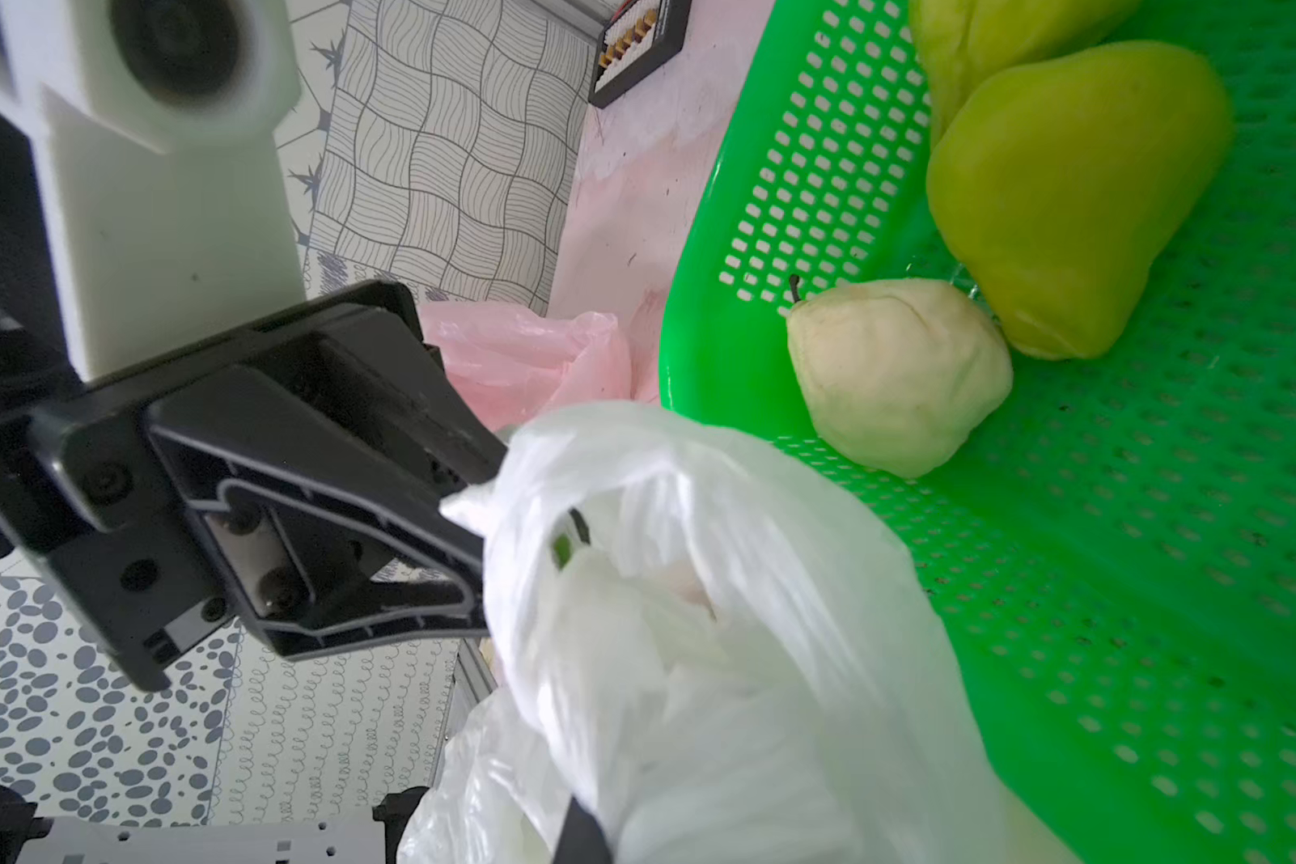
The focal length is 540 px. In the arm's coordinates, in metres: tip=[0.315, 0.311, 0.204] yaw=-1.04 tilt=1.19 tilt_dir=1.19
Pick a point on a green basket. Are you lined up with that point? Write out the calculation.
Green basket: at (1148, 535)
Spot straight below the gripper: (1055, 729)
Gap right in the picture ≈ 0.039 m
Gap up in the picture ≈ 0.056 m
Picture right, in the arm's axes = (cos(yaw), sin(yaw)) = (cos(-1.04), sin(-1.04)) = (0.506, -0.862)
Picture up, in the arm's axes = (-sin(yaw), cos(yaw)) = (0.862, 0.506)
Move = gap right · picture right + gap up · picture up = 0.039 · (0.506, -0.862) + 0.056 · (0.862, 0.506) = (0.068, -0.005) m
Target = tip + move = (0.315, 0.311) + (0.068, -0.005) = (0.383, 0.306) m
Length of the move = √(0.068² + (-0.005)²) = 0.068 m
Lined up (within 0.02 m)? 0.068 ≥ 0.02, so no
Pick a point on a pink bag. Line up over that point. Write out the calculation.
Pink bag: at (523, 362)
Spot straight below the gripper: (1055, 729)
Gap right in the picture ≈ -0.234 m
Gap up in the picture ≈ 0.213 m
Picture right, in the arm's axes = (cos(yaw), sin(yaw)) = (cos(-1.04), sin(-1.04)) = (0.506, -0.862)
Picture up, in the arm's axes = (-sin(yaw), cos(yaw)) = (0.862, 0.506)
Move = gap right · picture right + gap up · picture up = -0.234 · (0.506, -0.862) + 0.213 · (0.862, 0.506) = (0.065, 0.309) m
Target = tip + move = (0.315, 0.311) + (0.065, 0.309) = (0.380, 0.620) m
Length of the move = √(0.065² + 0.309²) = 0.316 m
Lined up before moving (within 0.02 m)? 0.316 ≥ 0.02, so no
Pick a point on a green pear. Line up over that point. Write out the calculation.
Green pear: at (1078, 157)
Spot straight below the gripper: (1055, 729)
Gap right in the picture ≈ 0.064 m
Gap up in the picture ≈ 0.145 m
Picture right, in the arm's axes = (cos(yaw), sin(yaw)) = (cos(-1.04), sin(-1.04)) = (0.506, -0.862)
Picture up, in the arm's axes = (-sin(yaw), cos(yaw)) = (0.862, 0.506)
Move = gap right · picture right + gap up · picture up = 0.064 · (0.506, -0.862) + 0.145 · (0.862, 0.506) = (0.157, 0.018) m
Target = tip + move = (0.315, 0.311) + (0.157, 0.018) = (0.472, 0.329) m
Length of the move = √(0.157² + 0.018²) = 0.158 m
Lined up before moving (within 0.02 m)? 0.158 ≥ 0.02, so no
